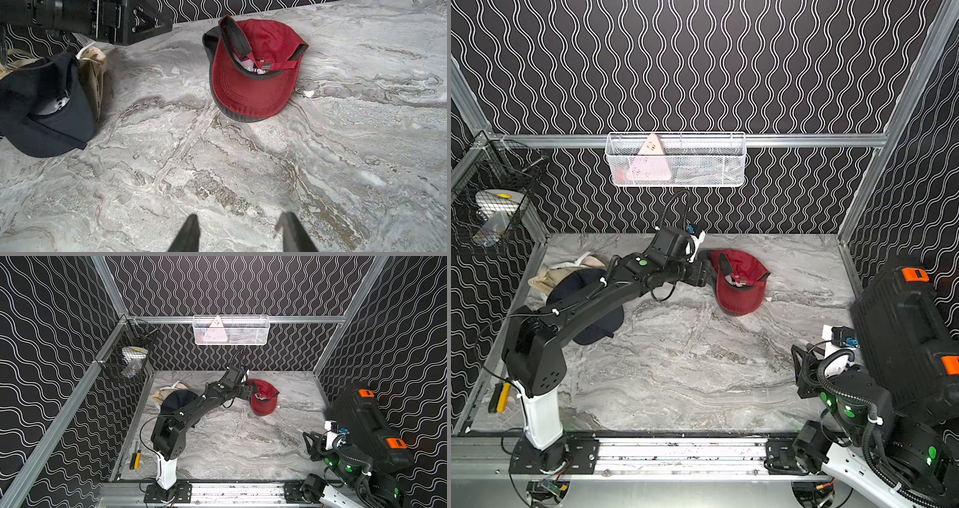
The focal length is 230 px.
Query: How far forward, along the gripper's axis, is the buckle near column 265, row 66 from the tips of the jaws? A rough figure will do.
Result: 41 cm.
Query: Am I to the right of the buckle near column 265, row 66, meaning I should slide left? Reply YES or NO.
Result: NO.
